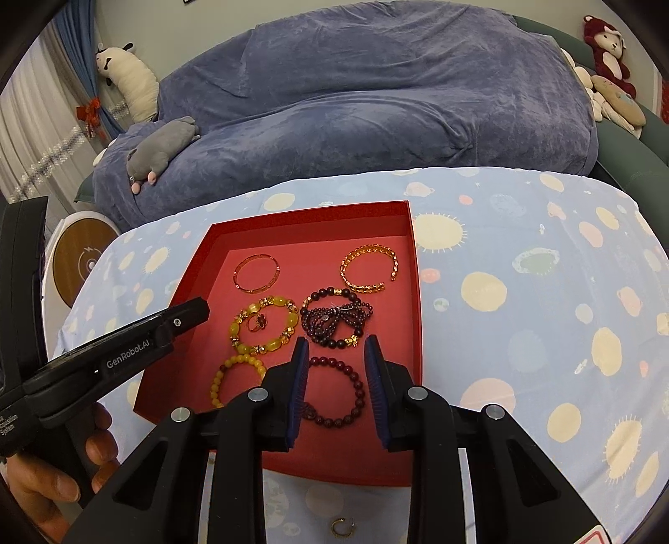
Could you tell me how far apart the surface at column 216, row 203 and the surface at column 254, row 130 really are? Reply in plain English. Answer: In the real scene, the surface at column 216, row 203 and the surface at column 254, row 130 are separated by 0.599 m, point to point.
Does the surface at column 216, row 203 lie farther from the camera than the surface at column 254, row 130? Answer: no
From where this photo was taken, how far away is the surface at column 499, row 274? Reply in plain English. Answer: The z-distance from the camera to the surface at column 499, row 274 is 0.223 m.
please estimate depth for the surface at column 392, row 411
Reply in plain English. Answer: In this image, the depth of the surface at column 392, row 411 is roughly 0.074 m.
